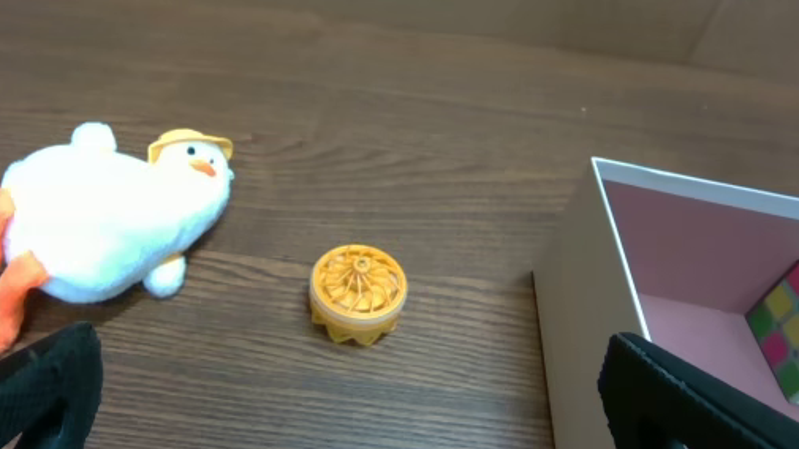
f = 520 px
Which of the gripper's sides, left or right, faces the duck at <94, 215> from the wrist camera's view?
left
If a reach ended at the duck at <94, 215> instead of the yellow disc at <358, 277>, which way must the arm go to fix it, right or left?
right
